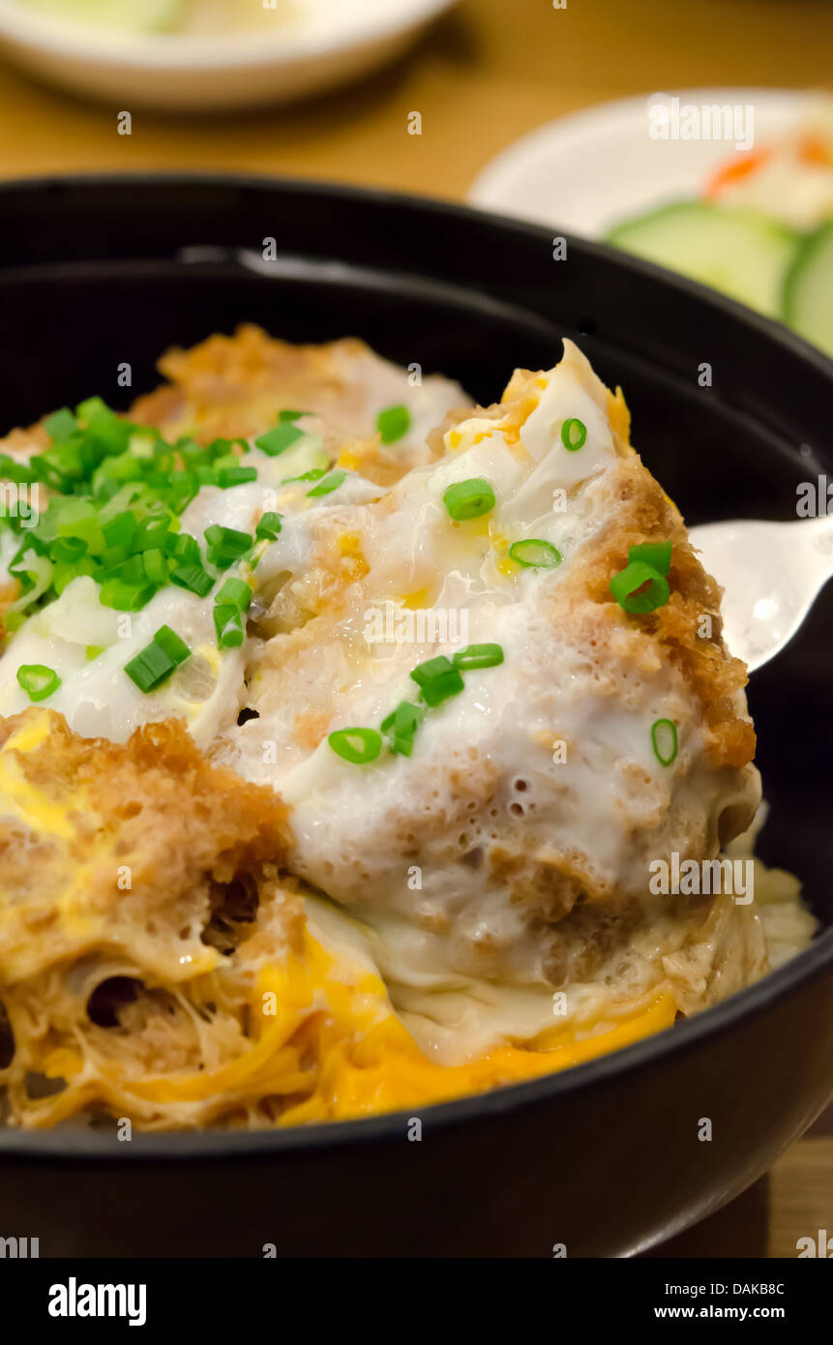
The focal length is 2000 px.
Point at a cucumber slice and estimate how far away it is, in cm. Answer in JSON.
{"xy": [716, 249], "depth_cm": 43.1}
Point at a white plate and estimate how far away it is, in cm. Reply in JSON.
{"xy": [619, 159], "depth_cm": 46.1}
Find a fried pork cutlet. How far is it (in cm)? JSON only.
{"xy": [520, 707], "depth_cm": 26.4}
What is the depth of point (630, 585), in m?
0.268
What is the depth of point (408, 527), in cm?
27.6
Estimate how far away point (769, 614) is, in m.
0.314
